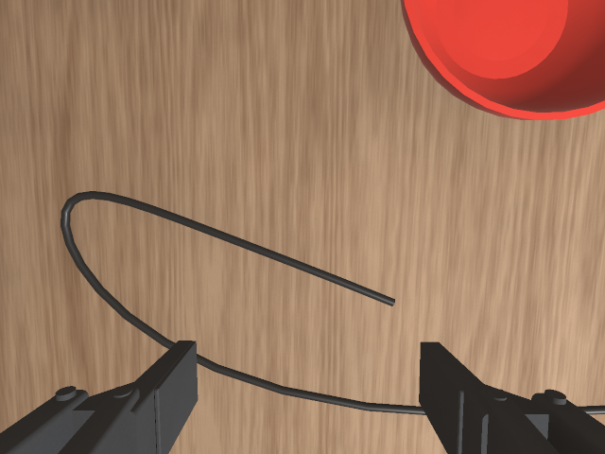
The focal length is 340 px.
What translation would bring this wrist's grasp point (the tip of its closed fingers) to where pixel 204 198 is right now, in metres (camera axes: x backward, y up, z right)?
(-0.056, 0.071, -0.056)

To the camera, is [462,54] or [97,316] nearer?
[462,54]

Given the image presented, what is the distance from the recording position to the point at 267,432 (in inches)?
7.90

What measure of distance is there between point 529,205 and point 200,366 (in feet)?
0.675

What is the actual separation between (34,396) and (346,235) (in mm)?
208

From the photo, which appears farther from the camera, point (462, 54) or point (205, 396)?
point (205, 396)

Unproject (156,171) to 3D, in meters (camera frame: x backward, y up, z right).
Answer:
(-0.185, 0.030, -0.080)

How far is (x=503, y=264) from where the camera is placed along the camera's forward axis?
18.7 cm

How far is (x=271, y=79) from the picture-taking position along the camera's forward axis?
17.8 cm

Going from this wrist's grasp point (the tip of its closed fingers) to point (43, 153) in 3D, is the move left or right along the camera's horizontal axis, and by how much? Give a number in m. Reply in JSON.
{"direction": "left", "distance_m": 0.144}

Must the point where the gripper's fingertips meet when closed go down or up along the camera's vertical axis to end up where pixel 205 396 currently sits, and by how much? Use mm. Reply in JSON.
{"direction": "down", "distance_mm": 45}

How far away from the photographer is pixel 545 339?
192 millimetres

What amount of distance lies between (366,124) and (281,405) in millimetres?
167

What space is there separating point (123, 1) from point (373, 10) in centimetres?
13.0

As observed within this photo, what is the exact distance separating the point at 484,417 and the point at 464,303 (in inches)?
4.53

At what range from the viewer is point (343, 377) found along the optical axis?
7.72 inches

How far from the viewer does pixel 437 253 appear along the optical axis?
0.187 metres

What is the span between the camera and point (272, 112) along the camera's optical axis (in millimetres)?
180

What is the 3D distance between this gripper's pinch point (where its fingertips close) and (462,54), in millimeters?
169

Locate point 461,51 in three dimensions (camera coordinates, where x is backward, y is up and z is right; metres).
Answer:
(-0.171, 0.089, 0.081)

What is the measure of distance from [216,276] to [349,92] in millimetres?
124

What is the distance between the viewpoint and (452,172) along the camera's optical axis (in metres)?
0.182

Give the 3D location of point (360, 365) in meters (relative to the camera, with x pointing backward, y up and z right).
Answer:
(-0.195, -0.080, 0.034)

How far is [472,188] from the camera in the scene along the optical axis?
0.601 ft
